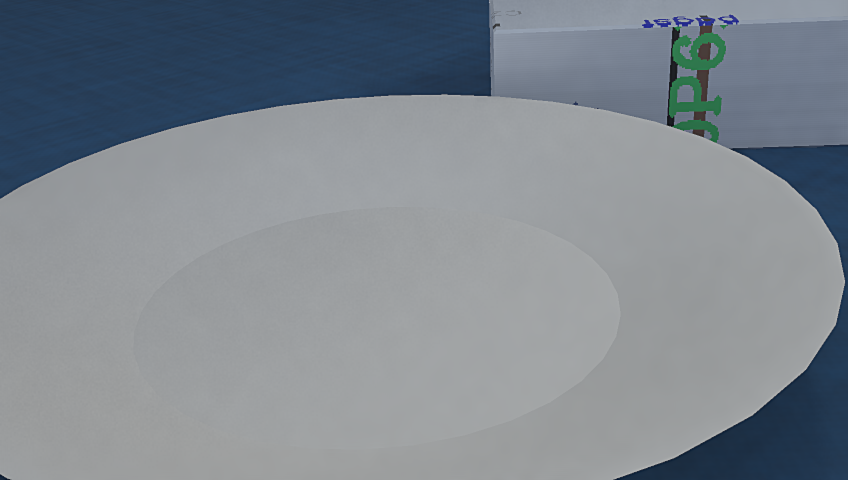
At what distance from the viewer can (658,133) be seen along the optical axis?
0.22 meters

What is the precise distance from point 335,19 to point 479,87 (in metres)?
0.12

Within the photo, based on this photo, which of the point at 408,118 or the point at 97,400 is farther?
the point at 408,118

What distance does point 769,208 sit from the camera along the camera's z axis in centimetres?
18.7

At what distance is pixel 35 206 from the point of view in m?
0.21

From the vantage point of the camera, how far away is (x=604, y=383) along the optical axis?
0.16m

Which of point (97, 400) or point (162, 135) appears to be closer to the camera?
point (97, 400)

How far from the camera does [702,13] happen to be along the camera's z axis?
0.852ft

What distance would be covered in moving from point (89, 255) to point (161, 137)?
46mm

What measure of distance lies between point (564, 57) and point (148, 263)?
11.7 centimetres

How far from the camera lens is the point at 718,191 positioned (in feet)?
0.66

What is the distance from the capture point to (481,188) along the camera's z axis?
0.760ft

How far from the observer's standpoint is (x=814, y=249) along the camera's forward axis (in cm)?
16.8

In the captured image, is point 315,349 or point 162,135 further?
point 162,135

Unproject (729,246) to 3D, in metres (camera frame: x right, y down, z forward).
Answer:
(0.056, 0.001, 0.184)

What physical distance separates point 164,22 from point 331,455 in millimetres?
335

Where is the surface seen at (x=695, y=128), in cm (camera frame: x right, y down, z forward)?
(7.1, -2.9, 26.3)
